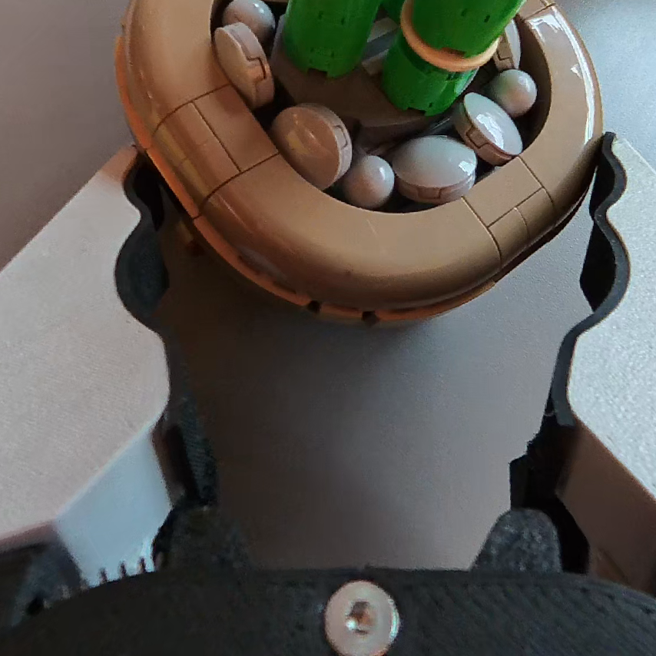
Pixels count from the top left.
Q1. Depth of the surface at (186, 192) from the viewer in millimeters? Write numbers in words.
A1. One hundred eleven millimetres

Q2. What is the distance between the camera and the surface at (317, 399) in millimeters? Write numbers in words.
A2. One hundred fifty-six millimetres

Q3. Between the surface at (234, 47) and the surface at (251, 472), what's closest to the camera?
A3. The surface at (234, 47)

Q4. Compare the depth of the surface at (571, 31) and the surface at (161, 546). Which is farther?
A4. The surface at (571, 31)

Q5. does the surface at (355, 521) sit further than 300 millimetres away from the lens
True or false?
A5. False

